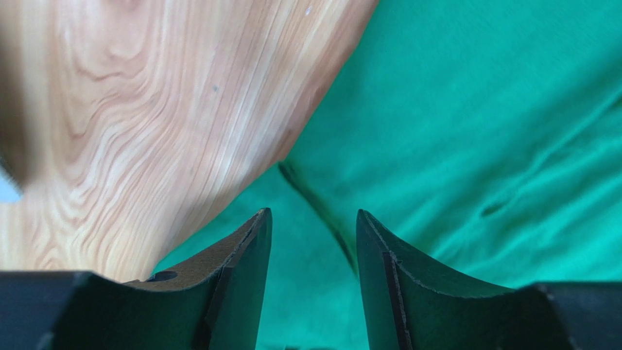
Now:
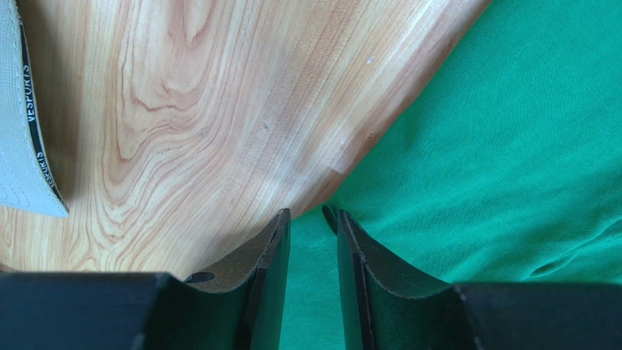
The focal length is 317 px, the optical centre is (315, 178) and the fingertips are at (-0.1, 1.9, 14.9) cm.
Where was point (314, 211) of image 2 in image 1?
[271, 169]
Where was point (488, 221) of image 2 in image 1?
[438, 167]
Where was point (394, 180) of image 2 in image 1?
[343, 131]
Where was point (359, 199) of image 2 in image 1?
[314, 155]
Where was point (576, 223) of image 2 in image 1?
[515, 159]
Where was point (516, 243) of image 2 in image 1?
[465, 185]
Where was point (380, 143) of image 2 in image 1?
[328, 95]
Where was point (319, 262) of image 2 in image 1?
[280, 222]
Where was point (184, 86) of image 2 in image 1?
[129, 51]
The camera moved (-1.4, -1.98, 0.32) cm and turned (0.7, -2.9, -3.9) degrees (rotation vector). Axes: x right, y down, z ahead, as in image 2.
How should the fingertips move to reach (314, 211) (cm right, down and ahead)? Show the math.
Match in image 1: (271, 169)
Lens distortion: small
Without the rotation = (271, 169) rotated by (-0.7, 2.9, 3.9) degrees = (288, 171)
Parallax in y = 171 - 211 = -40 px
Pixels from centre = 171 - 178 = -7 px
Depth = (focal length * move down - pixels from centre * move ahead) / parallax = (317 * (-1.98) - (-7) * 0.32) / (-40) = (-627.66 - (-2.24)) / (-40) = -625.42 / (-40) = 15.6 cm
Right of the camera = (x - centre x) * depth / focal length = (314 - 315) * 15.6 / 317 = 0.0 cm
Down from the camera = (y - centre y) * depth / focal length = (211 - 178) * 15.6 / 317 = 1.6 cm
Offset = (right, down, depth) - fingertips = (0.0, 1.6, 15.6) - (-0.1, 1.9, 14.9) = (0.1, -0.3, 0.7) cm
Between the fingers? maybe
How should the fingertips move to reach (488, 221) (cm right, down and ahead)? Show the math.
Match in image 1: (438, 167)
Lens distortion: small
Without the rotation = (438, 167) rotated by (-0.7, 2.9, 3.9) degrees = (457, 180)
Parallax in y = 180 - 221 = -41 px
Pixels from centre = 180 - 178 = 2 px
Depth = (focal length * move down - pixels from centre * move ahead) / parallax = (317 * (-1.98) - 2 * 0.32) / (-41) = (-627.66 - 0.64) / (-41) = -628.3 / (-41) = 15.3 cm
Right of the camera ~ 8.5 cm
Down from the camera ~ 2.1 cm
Offset = (right, down, depth) - fingertips = (8.5, 2.1, 15.3) - (-0.1, 1.9, 14.9) = (8.6, 0.2, 0.4) cm
Between the fingers? no
